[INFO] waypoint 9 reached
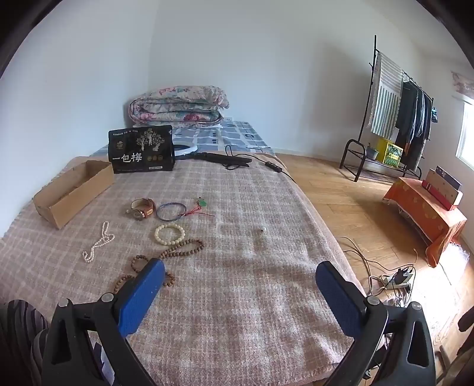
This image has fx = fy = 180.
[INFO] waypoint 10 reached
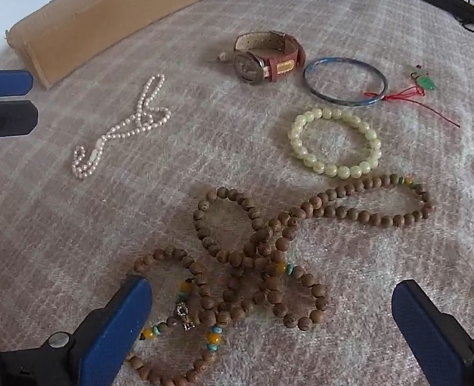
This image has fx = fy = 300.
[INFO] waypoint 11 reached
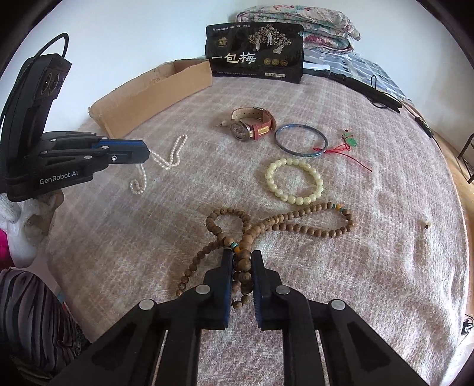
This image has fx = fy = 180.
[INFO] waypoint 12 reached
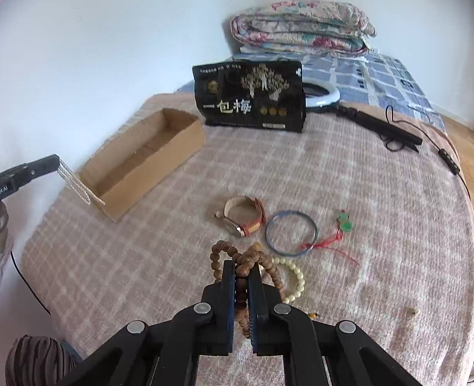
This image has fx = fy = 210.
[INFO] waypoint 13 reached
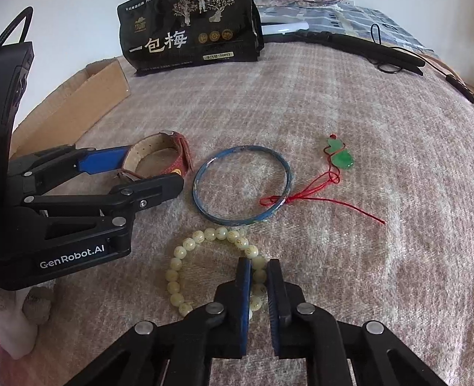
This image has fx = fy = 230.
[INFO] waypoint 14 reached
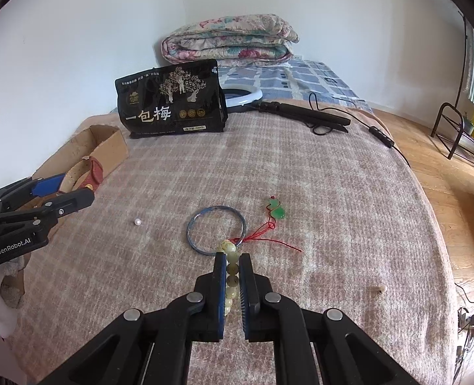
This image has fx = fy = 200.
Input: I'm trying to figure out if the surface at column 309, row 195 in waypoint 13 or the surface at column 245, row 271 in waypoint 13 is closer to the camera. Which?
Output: The surface at column 245, row 271 in waypoint 13.
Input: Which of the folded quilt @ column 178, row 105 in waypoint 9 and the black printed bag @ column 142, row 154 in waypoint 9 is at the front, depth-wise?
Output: The black printed bag.
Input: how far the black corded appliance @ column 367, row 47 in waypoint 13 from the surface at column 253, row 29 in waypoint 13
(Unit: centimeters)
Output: 18.9 centimeters.
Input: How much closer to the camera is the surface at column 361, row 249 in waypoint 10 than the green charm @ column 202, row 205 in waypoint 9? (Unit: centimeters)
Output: 27.8 centimeters.
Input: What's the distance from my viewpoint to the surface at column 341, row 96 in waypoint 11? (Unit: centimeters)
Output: 29.6 centimeters.
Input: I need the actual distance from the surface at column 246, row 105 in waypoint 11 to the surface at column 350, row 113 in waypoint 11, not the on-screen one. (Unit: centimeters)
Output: 19.5 centimeters.
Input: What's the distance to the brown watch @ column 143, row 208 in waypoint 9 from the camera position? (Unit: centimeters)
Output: 38.8 centimeters.
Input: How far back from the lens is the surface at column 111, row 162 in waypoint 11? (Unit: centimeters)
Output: 13.1 centimeters.
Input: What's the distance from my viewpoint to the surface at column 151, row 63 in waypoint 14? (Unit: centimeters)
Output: 90.9 centimeters.
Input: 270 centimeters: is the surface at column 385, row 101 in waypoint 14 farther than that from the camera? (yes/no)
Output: No.
